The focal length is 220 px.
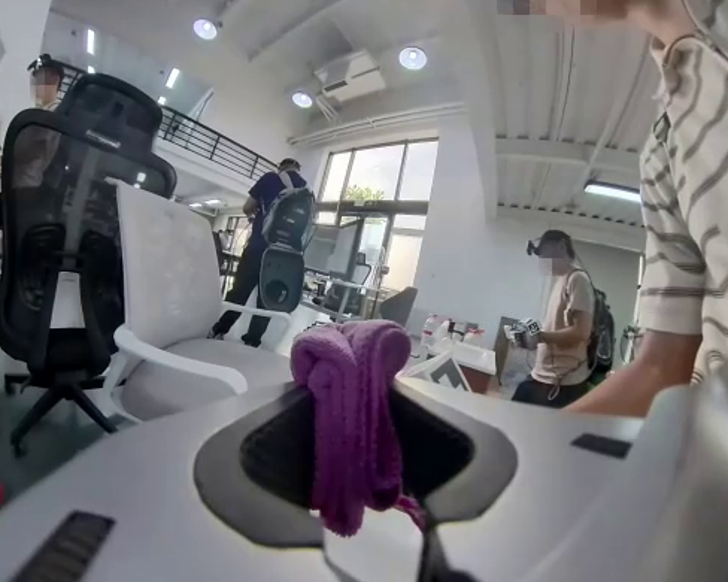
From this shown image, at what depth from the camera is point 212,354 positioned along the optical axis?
0.63m

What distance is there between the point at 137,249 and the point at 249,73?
22.190ft

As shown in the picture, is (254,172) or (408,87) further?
(254,172)

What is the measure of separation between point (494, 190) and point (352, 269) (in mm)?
2448

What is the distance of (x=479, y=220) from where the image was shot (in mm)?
3822

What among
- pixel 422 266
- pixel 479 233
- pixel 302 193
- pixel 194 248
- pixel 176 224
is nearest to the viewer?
pixel 176 224

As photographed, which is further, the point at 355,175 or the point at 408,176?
the point at 355,175

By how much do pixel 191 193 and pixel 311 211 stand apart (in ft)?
18.91

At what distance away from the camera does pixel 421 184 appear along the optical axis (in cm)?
457.5

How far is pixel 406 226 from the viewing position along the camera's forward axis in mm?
4725

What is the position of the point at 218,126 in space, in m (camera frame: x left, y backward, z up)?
(3.510, -4.004, 3.997)

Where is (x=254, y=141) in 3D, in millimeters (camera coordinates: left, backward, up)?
(2886, -4830, 3985)

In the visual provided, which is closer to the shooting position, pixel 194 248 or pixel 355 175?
pixel 194 248

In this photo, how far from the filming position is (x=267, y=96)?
4411 mm

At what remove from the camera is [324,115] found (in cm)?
521.1

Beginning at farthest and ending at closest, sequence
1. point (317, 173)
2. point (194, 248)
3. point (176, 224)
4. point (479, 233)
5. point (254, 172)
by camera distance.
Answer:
1. point (317, 173)
2. point (254, 172)
3. point (479, 233)
4. point (194, 248)
5. point (176, 224)

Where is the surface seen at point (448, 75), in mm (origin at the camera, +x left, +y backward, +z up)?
(-1876, -3397, 4425)

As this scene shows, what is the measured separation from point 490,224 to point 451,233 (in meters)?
0.73

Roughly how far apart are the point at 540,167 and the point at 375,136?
4135 mm

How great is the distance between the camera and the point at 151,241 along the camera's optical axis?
1.352 feet

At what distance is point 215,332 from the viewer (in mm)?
1552

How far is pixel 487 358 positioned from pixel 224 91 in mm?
7036

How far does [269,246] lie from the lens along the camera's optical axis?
133.9cm
